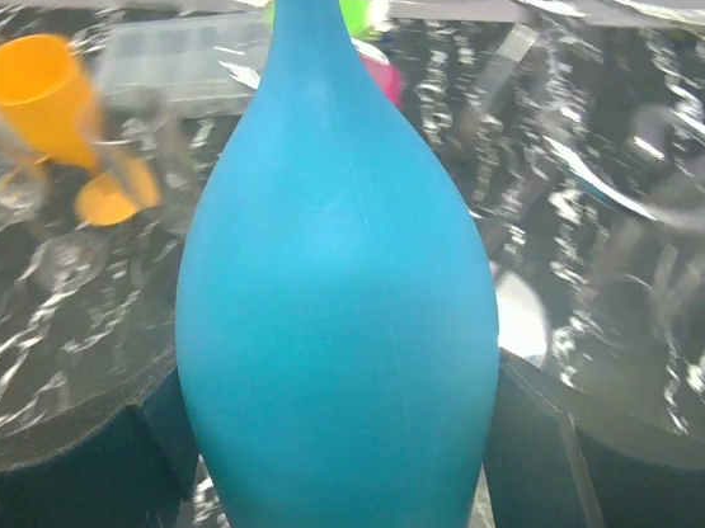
Input: Is it more than 90 cm from the camera to point column 535, row 150? Return a boolean.
Output: False
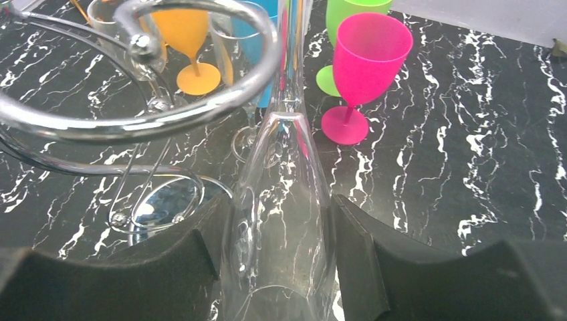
Input: Is it more than 110 cm from the camera to point column 553, row 93? Return a boolean.
Output: False
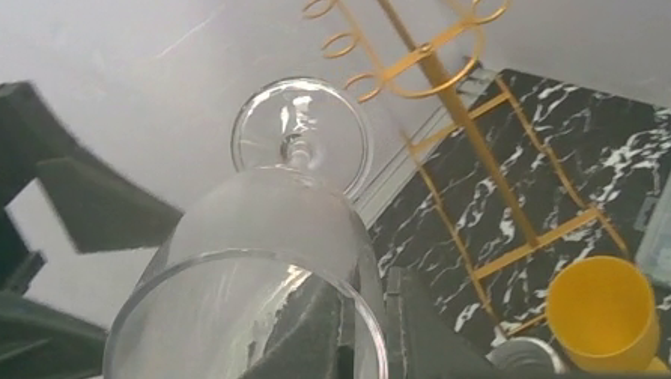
Input: Is it more than 60 cm from the camera to point column 0, row 262? Return a boolean.
Output: False
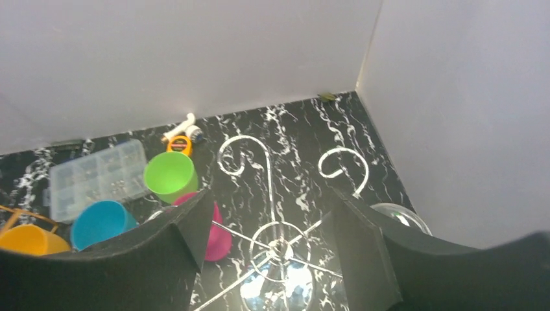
Input: Is it more than 60 cm from the camera to point column 503, row 45? Return a boolean.
Output: False
